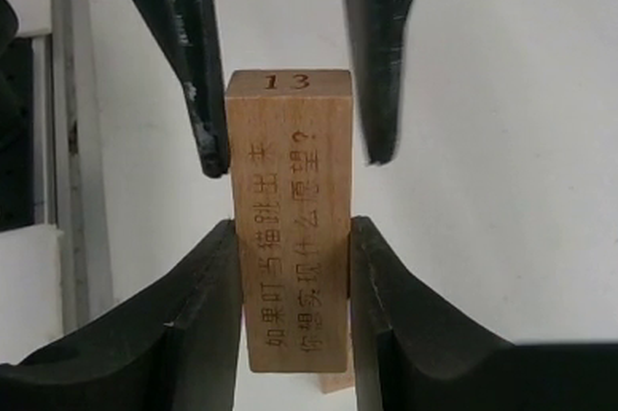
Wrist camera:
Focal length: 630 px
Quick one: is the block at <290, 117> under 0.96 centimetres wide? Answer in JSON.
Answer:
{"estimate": false}
